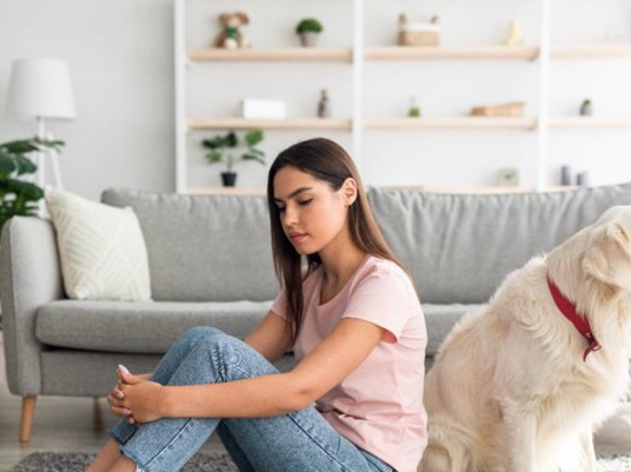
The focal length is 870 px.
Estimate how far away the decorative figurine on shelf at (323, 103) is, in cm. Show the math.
Endpoints: (323, 88), (323, 118)
Real size ≈ 19.7 cm
Apparent size = 118 - 88 = 30 px
Distance from the camera = focal length · real size / apparent size = 870 · 19.7 / 30 = 571.3 cm
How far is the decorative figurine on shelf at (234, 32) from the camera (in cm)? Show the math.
Endpoints: (231, 12), (231, 49)
Real size ≈ 24.4 cm
Apparent size = 49 - 12 = 37 px
Distance from the camera = focal length · real size / apparent size = 870 · 24.4 / 37 = 573.7 cm
